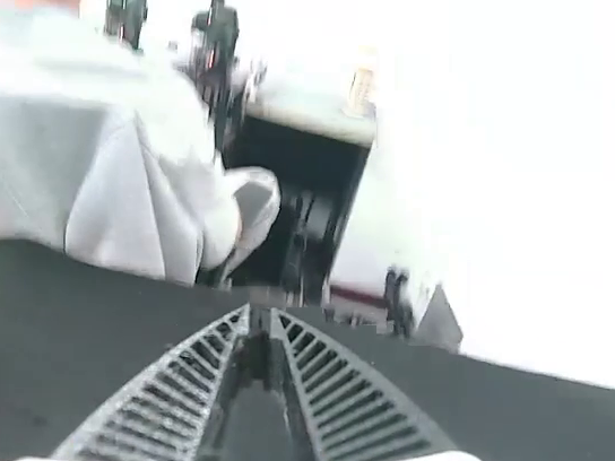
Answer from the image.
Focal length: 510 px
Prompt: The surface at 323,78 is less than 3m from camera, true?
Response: Yes

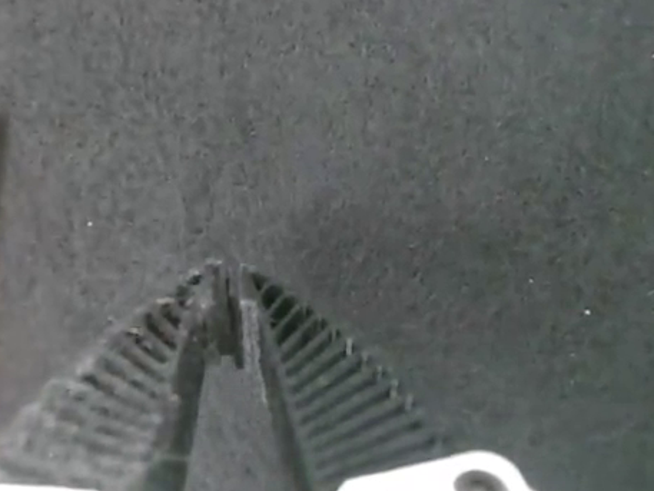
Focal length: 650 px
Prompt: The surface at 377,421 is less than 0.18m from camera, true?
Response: Yes

